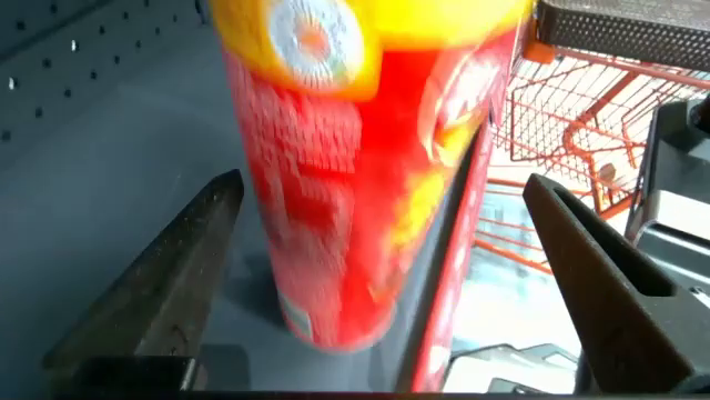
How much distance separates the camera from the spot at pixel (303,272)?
12.4 centimetres.
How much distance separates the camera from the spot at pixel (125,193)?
20.9 centimetres.
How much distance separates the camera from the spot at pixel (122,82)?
25.1 centimetres.
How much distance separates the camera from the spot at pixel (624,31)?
65.7 centimetres.
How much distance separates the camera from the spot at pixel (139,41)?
25.3 centimetres.
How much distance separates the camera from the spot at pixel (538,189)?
11.5 centimetres.
